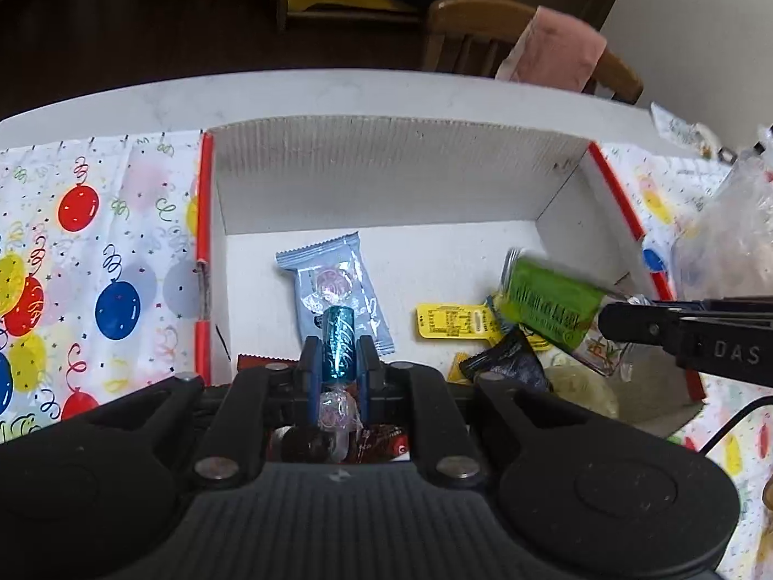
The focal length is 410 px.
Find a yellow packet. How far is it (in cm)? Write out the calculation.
Location: (453, 322)
Edges: (459, 304), (459, 340)
Apparent span = 340 − 304 = 36 px
True span ≈ 2.6 cm
Depth = focal length × true span / apparent span = 410 × 2.6 / 36 = 29.6 cm
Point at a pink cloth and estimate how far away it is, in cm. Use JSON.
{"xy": [552, 47], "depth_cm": 61.8}
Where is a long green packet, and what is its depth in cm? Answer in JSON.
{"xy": [546, 305], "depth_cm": 21.8}
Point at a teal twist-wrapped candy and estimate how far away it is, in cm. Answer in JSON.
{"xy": [340, 344], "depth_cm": 15.0}
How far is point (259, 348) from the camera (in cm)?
26.9
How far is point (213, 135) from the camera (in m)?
0.23
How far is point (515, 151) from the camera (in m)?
0.28
